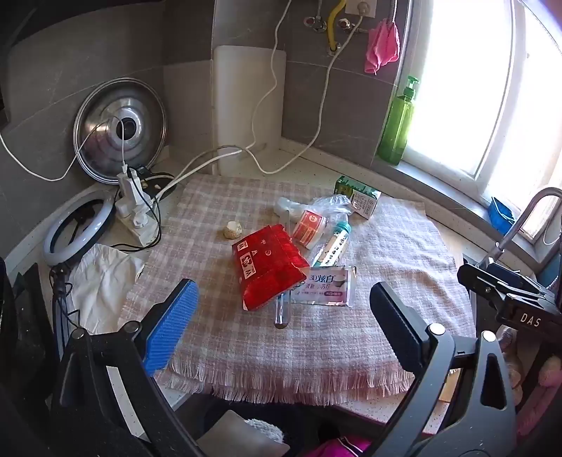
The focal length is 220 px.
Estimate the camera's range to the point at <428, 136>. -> 560 millimetres.
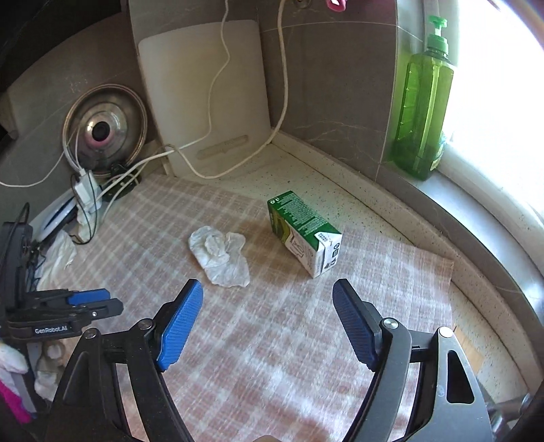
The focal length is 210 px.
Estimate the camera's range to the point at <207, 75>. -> 354 millimetres.
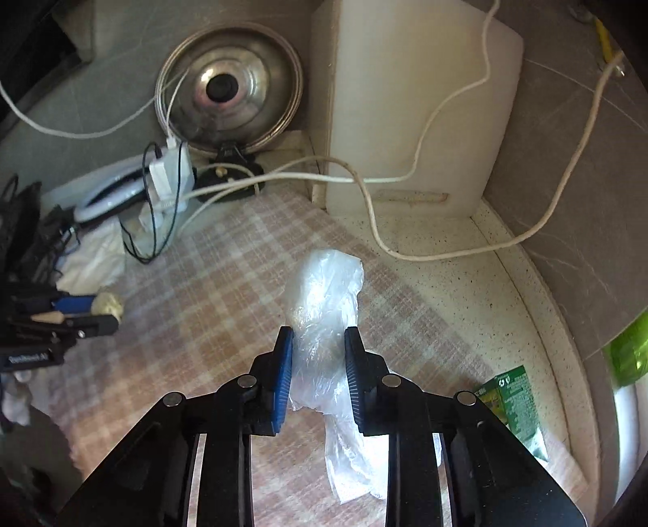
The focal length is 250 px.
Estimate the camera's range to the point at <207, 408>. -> 66 millimetres.
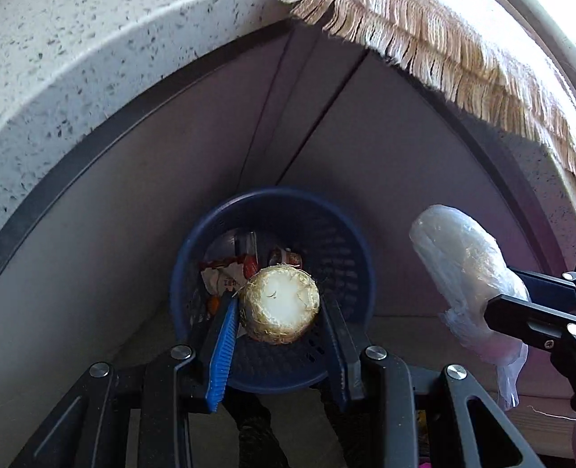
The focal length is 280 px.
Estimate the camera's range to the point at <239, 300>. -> 112 millimetres.
